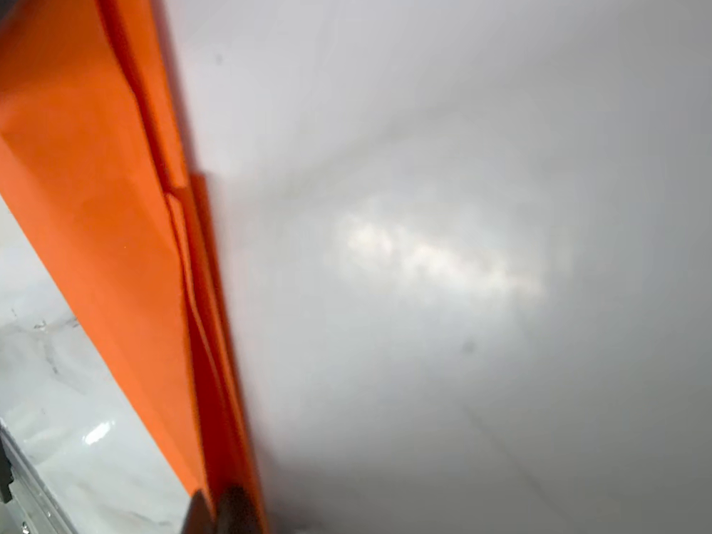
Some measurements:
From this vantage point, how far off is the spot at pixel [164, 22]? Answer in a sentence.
I'd say 2.3 in.
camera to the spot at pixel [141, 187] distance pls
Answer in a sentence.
That's 2.8 in.
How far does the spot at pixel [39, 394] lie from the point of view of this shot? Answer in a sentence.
It's about 6.5 in away.
